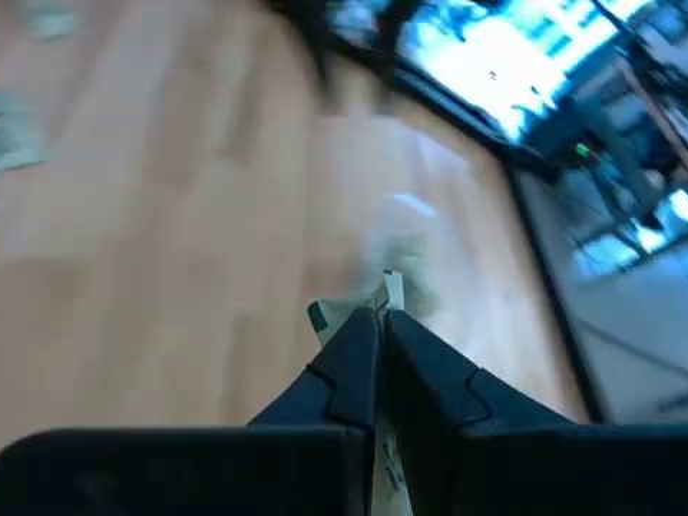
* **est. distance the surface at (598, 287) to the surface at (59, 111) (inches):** 128.3
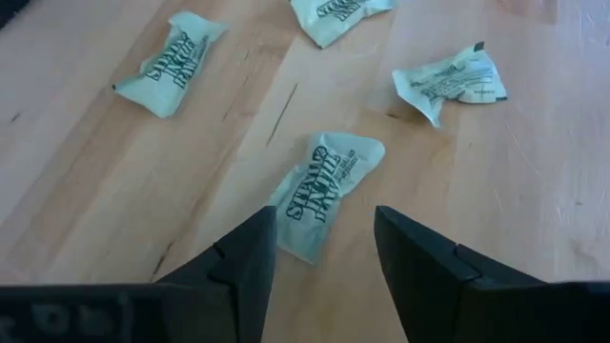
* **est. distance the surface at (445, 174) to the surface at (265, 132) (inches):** 3.1
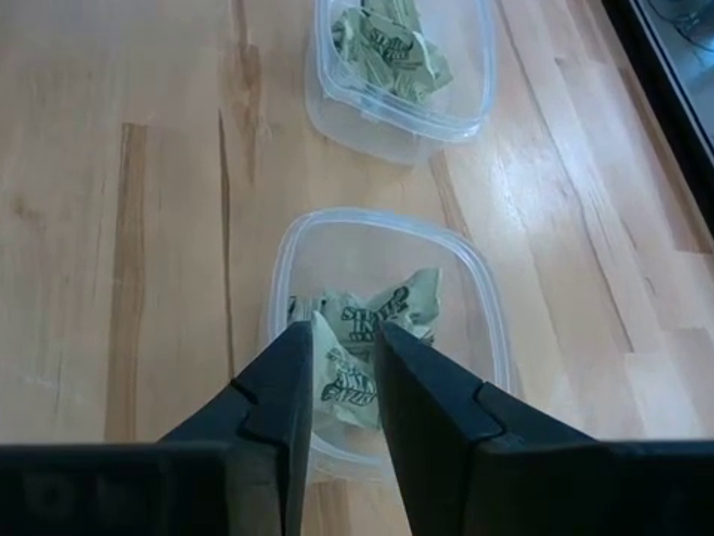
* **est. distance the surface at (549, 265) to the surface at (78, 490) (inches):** 11.1
